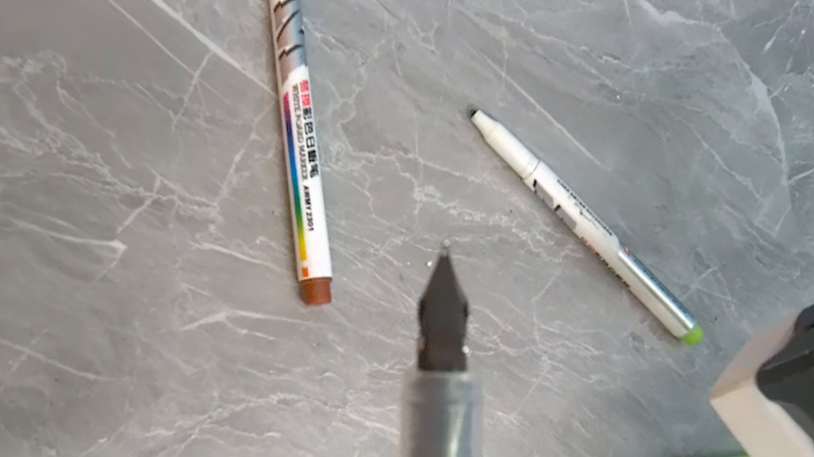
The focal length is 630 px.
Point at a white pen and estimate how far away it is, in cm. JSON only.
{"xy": [501, 140], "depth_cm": 23.4}
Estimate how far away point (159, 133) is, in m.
0.191
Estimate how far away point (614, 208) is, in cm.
26.3
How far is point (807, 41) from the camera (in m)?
0.324
